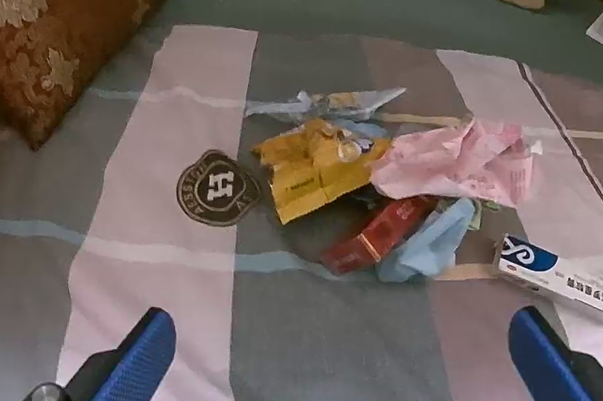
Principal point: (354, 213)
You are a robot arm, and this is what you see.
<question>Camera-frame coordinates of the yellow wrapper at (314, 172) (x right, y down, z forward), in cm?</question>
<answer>(-1.9, -1.8, 30.1)</answer>
